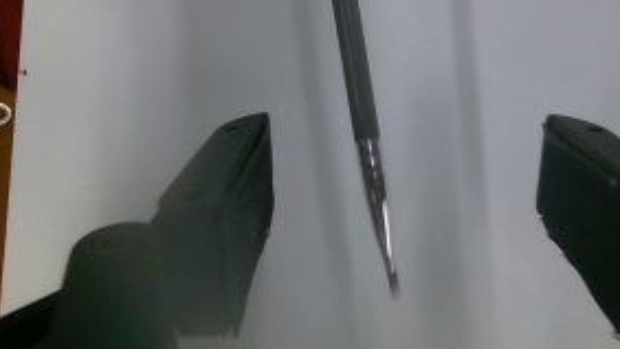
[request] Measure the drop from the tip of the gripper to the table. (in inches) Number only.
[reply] 1.9
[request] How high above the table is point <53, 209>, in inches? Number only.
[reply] 0.0
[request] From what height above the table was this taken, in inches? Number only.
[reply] 6.4
